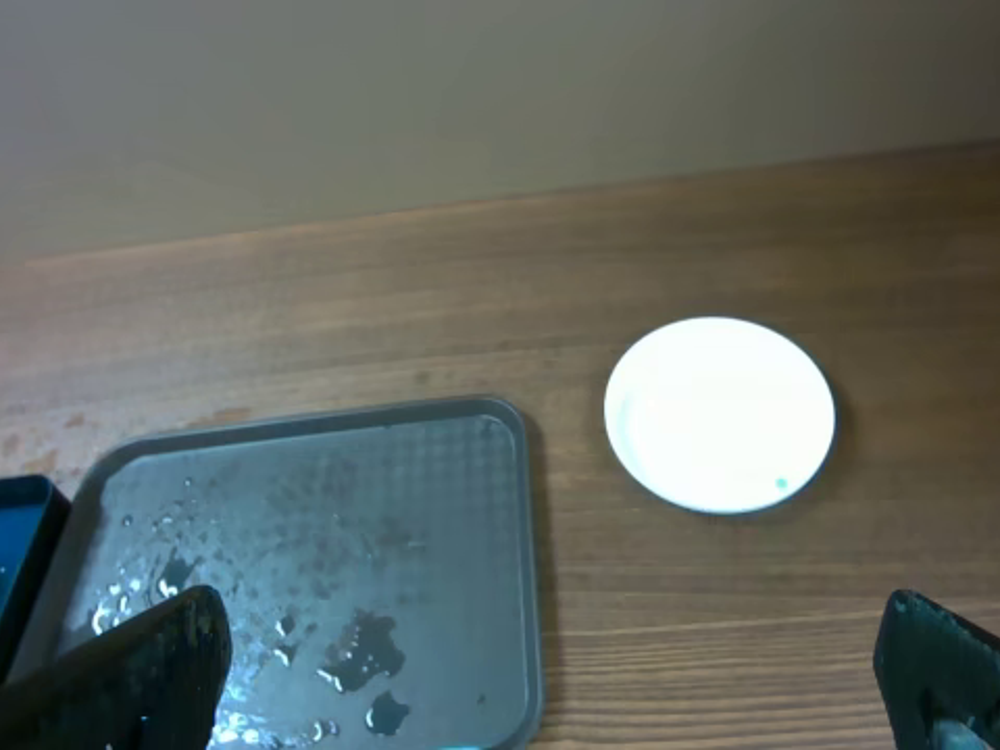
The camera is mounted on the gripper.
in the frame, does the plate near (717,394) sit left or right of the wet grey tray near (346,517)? Right.
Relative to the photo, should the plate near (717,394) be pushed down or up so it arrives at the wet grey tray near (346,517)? Down.
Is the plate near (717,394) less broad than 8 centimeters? No.
